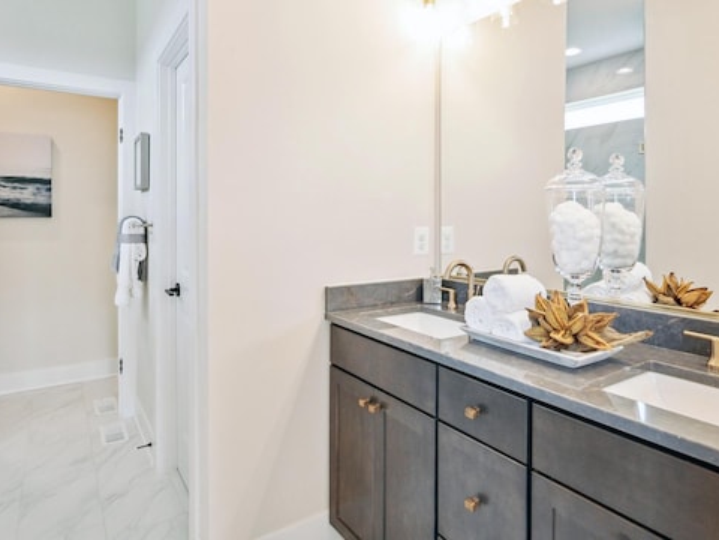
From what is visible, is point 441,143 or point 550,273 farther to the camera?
point 441,143

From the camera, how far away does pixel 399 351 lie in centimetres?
143

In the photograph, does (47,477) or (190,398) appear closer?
(190,398)

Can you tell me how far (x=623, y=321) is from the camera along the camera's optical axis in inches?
56.2

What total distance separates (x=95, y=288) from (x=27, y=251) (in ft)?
1.74

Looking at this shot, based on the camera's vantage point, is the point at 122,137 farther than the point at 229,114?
Yes

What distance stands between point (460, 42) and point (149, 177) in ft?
5.79

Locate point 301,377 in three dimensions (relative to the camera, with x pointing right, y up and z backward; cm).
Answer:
(-22, -41, -178)

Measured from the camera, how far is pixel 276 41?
1.68 meters

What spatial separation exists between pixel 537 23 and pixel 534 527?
1.74m

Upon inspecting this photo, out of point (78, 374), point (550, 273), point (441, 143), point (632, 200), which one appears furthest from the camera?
point (78, 374)

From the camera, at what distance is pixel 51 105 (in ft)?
11.9

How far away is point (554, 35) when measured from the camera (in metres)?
1.75

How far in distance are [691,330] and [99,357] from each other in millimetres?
4052

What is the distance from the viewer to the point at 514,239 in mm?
1878

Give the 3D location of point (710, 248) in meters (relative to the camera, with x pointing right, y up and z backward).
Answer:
(0.99, 0.06, -1.30)

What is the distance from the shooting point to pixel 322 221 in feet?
5.91

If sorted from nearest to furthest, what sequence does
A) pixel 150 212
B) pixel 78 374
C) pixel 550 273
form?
pixel 550 273 → pixel 150 212 → pixel 78 374

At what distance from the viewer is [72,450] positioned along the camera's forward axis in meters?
2.66

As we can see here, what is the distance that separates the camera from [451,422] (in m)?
1.24

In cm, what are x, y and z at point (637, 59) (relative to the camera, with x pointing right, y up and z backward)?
(88, 66, -146)

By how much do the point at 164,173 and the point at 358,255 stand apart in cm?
120

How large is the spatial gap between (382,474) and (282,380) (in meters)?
0.49
